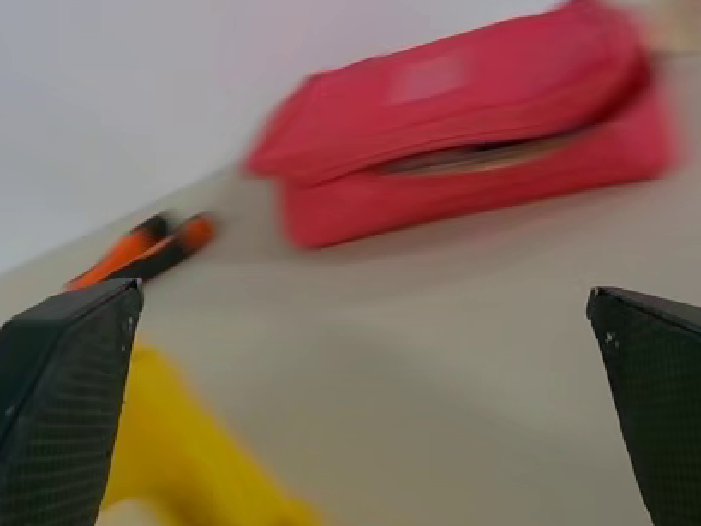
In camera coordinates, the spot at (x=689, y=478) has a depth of 3 in.
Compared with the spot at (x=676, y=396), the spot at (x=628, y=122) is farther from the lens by 11 in.
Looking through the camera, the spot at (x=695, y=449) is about 3 in away.
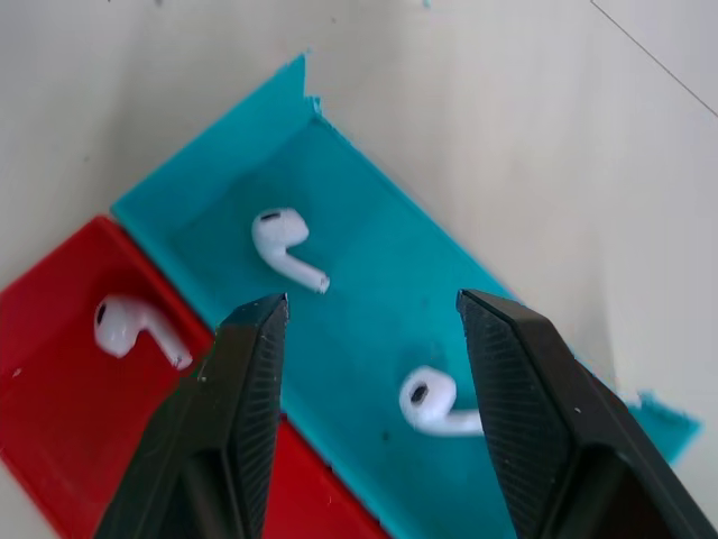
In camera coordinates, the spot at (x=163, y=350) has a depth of 6 in.
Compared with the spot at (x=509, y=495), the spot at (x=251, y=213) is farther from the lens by 4 in.
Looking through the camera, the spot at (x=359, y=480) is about 5 in away.
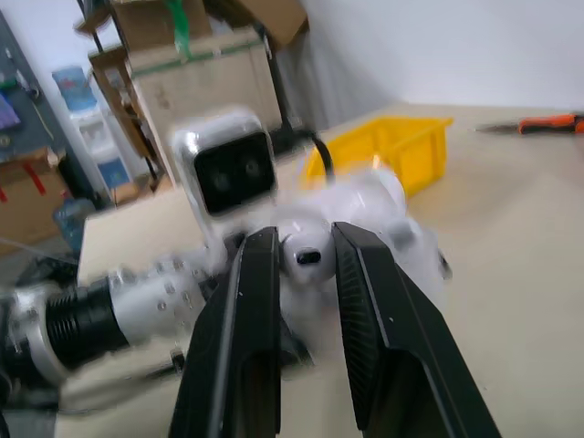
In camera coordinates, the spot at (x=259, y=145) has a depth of 7 in.
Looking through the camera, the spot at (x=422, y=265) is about 5 in away.
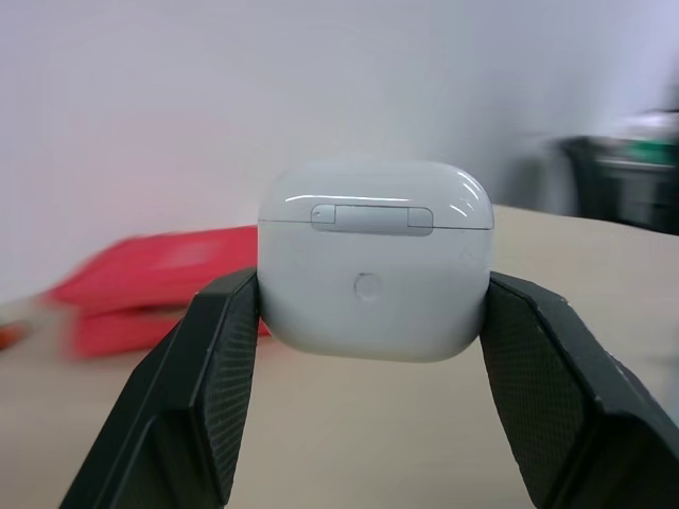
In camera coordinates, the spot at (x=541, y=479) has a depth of 3 in.
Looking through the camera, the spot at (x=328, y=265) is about 4 in away.
